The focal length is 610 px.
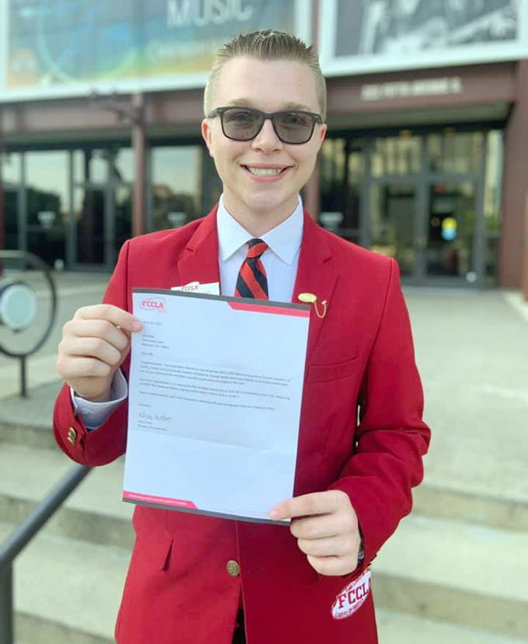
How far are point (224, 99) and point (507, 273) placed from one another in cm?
1355

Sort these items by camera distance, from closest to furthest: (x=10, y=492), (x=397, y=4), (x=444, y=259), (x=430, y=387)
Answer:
(x=10, y=492) < (x=430, y=387) < (x=397, y=4) < (x=444, y=259)

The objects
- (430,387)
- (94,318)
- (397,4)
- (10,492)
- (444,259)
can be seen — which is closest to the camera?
(94,318)

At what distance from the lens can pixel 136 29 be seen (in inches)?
532

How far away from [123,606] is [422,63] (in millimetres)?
12183

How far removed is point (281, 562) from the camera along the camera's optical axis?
1.23 meters

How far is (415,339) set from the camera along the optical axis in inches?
285

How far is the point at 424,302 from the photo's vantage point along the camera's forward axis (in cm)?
1122

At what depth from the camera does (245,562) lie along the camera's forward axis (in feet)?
3.95

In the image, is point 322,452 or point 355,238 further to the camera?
point 355,238

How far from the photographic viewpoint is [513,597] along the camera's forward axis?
2.67m

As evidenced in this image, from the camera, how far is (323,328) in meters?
1.22

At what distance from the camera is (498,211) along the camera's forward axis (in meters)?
13.7

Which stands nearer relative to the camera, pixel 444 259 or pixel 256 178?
pixel 256 178

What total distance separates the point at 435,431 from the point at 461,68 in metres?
10.1

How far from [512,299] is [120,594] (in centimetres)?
1062

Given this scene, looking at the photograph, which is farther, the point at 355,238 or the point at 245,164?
the point at 355,238

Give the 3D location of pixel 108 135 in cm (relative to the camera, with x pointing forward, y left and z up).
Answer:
(1625, 416, 498)

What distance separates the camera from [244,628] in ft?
4.04

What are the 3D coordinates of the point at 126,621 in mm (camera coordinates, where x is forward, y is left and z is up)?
(1339, 303, -658)

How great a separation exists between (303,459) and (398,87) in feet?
40.9

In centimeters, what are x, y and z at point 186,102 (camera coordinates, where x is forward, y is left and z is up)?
(1400, 178, 505)

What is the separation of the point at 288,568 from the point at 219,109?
3.03 feet
